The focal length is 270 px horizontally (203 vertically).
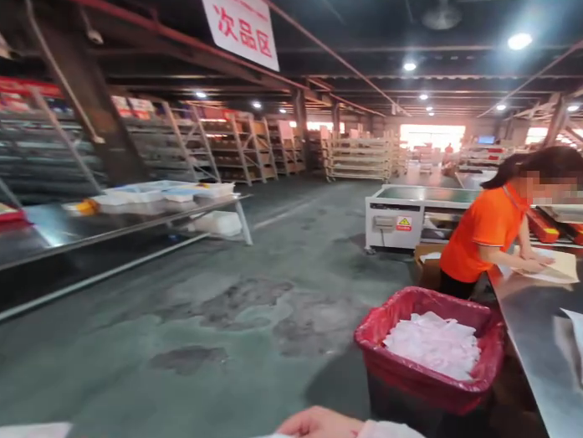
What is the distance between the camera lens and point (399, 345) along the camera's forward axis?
874mm

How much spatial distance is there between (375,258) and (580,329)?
212.1cm

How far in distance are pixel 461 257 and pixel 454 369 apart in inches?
23.49

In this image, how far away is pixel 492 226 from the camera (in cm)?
82.4

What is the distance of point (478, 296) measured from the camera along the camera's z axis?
4.578ft

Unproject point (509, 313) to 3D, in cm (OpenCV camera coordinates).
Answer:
(73.9, 43.0, 69.7)

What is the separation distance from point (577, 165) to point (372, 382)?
1329 mm

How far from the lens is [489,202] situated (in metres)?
0.871

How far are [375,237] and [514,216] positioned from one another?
5.903ft

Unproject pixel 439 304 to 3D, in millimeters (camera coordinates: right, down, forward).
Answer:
(610, 478, 970)

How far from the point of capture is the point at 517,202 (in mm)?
820

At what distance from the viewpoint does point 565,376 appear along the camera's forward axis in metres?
0.434

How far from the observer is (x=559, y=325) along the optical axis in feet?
1.924

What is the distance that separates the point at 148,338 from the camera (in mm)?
1936

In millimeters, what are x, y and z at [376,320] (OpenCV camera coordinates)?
(286, 479, 869)

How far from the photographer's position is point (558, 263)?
0.870m
